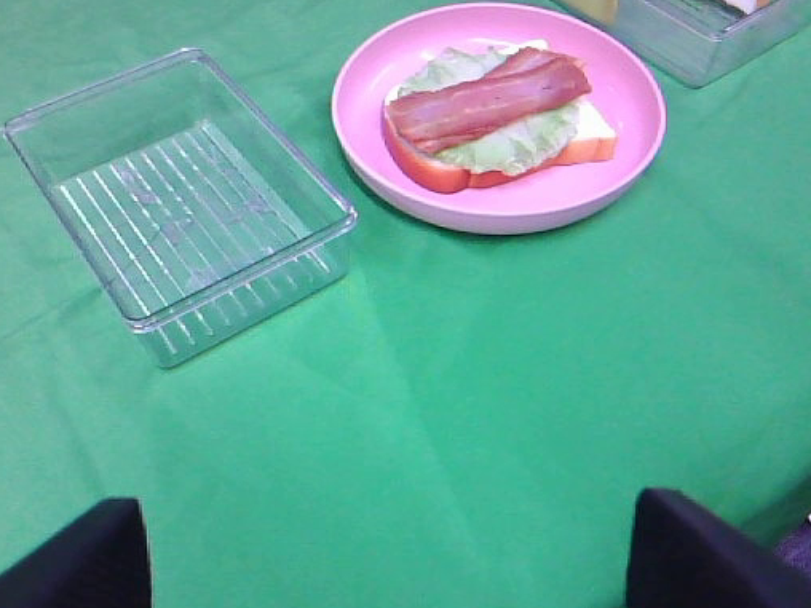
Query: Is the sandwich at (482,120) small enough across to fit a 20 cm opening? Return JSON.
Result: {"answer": true}
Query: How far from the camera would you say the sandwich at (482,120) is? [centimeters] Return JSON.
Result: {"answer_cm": 49.2}
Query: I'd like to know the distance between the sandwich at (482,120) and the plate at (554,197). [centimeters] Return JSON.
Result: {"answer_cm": 6.5}
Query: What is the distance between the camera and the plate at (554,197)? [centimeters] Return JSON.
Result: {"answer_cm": 49.1}
